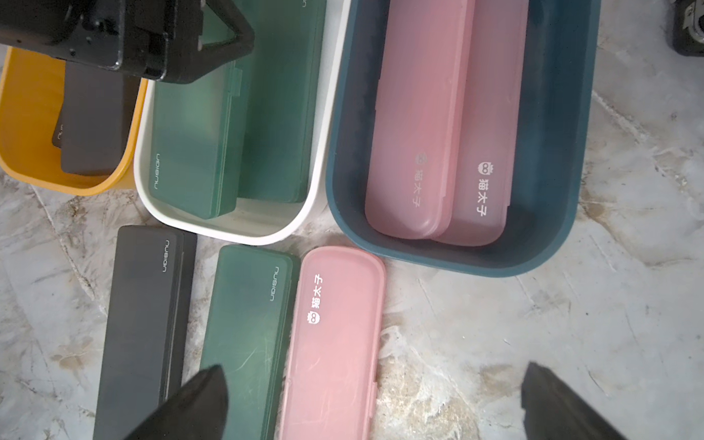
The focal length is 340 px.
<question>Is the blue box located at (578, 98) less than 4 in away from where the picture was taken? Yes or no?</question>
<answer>no</answer>
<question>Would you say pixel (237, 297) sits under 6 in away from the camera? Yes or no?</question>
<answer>no</answer>
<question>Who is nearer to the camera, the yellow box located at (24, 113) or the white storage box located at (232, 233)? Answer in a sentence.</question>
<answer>For the yellow box located at (24, 113) versus the white storage box located at (232, 233), closer to the camera is the white storage box.</answer>
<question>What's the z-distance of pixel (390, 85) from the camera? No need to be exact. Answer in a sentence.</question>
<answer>The estimated depth of pixel (390, 85) from the camera is 10 in.</answer>
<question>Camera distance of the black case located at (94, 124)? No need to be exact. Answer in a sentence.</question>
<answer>By my estimate, the black case located at (94, 124) is 13 in from the camera.</answer>
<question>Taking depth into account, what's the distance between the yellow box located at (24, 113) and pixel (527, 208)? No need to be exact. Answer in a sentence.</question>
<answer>As the crow flies, the yellow box located at (24, 113) to pixel (527, 208) is 19 in.</answer>
